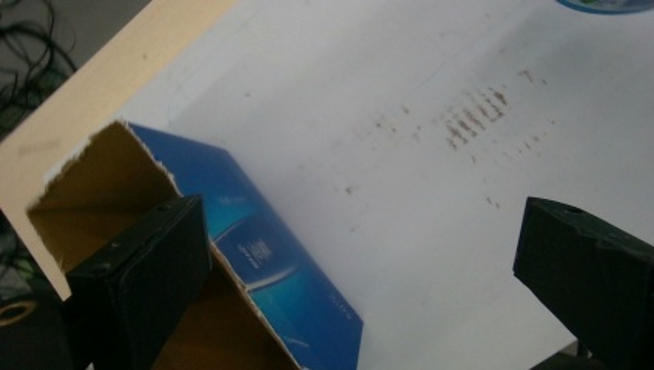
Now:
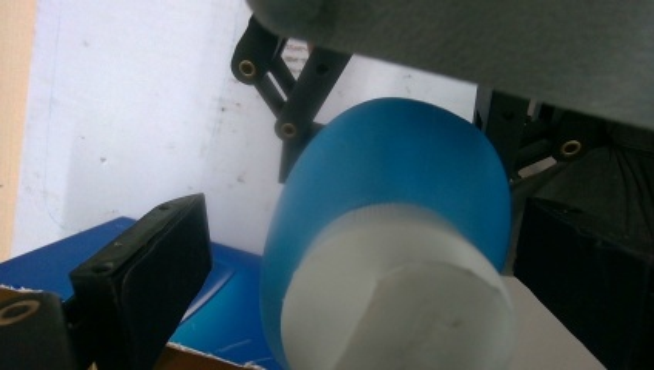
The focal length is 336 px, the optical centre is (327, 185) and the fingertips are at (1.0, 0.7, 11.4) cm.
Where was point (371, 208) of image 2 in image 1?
out of view
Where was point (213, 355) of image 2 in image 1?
[282, 340]
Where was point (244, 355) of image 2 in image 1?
[304, 358]
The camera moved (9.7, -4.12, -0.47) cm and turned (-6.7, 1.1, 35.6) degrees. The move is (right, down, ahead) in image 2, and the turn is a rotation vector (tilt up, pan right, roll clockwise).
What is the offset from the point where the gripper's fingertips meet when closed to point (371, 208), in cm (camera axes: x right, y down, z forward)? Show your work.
In image 1: out of view, so can't triangulate
Estimated depth ≈ 7.5 cm
Right of the camera = (x − centre x) × depth / focal length = (371 − 327) × 7.5 / 336 = 1.0 cm
Down from the camera = (y − centre y) × depth / focal length = (208 − 185) × 7.5 / 336 = 0.5 cm
From the fingertips = (right, down, depth) − fingertips = (1.0, 0.5, 7.5) − (1.0, 0.7, 11.4) = (0.0, -0.2, -3.9) cm
Would closing now pinch that exact spot? maybe
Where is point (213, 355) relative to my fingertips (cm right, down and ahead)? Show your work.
In image 1: (282, 340)
Lens distortion: small
With the camera's turn undone = (282, 340) rotated by (6.7, -1.1, -35.6) degrees = (361, 296)
Disparity in x = 361 − 213 = 148 px
Pixels from centre = 361 − 327 = 34 px
Depth = (focal length × move right − pixels from centre × move ahead) / disparity = (336 × 9.7 − 34 × (-0.47)) / 148 = (3259.2 − (-15.98)) / 148 = 3275.18 / 148 = 22.1 cm
Right of the camera = (x − centre x) × depth / focal length = (213 − 327) × 22.1 / 336 = -7.5 cm
Down from the camera = (y − centre y) × depth / focal length = (355 − 185) × 22.1 / 336 = 11.2 cm
From the fingertips = (right, down, depth) − fingertips = (-7.5, 11.2, 22.1) − (1.0, 0.7, 11.4) = (-8.5, 10.5, 10.7) cm
Would closing now pinch that exact spot? no
